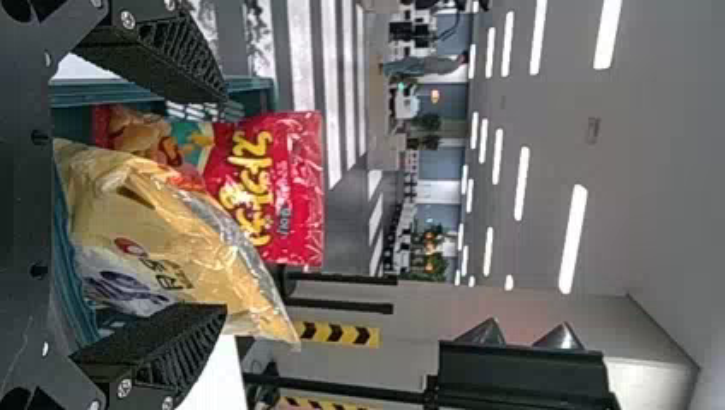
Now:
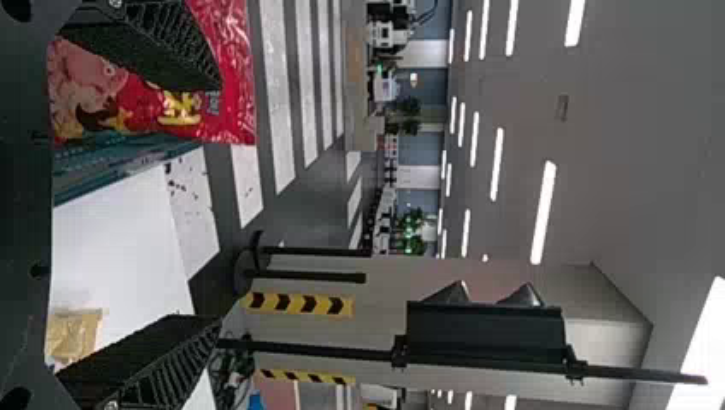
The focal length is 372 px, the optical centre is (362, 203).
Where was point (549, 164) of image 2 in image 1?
[578, 188]
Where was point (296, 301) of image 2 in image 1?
[322, 330]
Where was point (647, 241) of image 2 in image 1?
[691, 277]
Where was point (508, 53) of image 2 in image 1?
[533, 72]
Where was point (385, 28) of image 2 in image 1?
[407, 46]
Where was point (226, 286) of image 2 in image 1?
hidden
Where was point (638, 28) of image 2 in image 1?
[677, 54]
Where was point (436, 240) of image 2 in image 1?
[457, 255]
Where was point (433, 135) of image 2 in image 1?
[453, 150]
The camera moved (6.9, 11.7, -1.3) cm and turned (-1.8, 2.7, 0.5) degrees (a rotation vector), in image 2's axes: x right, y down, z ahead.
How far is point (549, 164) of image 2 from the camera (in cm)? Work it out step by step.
In image 1: (578, 188)
Lens distortion: small
Corrected for the turn = (578, 188) rotated by (1.8, -2.7, -0.5) degrees = (555, 175)
Disparity in y = 175 - 164 = 11 px
Pixels from centre = 175 - 203 = -28 px
Depth = (focal length * move down - pixels from centre * move ahead) / disparity = (372 * 11.7 - (-28) * (-1.3)) / 11 = (4352.4 - 36.4) / 11 = 4316 / 11 = 392.4 cm
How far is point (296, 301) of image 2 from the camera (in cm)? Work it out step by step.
In image 1: (322, 330)
Lens distortion: small
Corrected for the turn = (322, 330) rotated by (1.8, -2.7, -0.5) degrees = (306, 318)
Disparity in y = 318 - 301 = 17 px
Pixels from centre = 318 - 203 = 115 px
Depth = (focal length * move down - pixels from centre * move ahead) / disparity = (372 * 11.7 - 115 * (-1.3)) / 17 = (4352.4 - (-149.5)) / 17 = 4501.9 / 17 = 264.8 cm
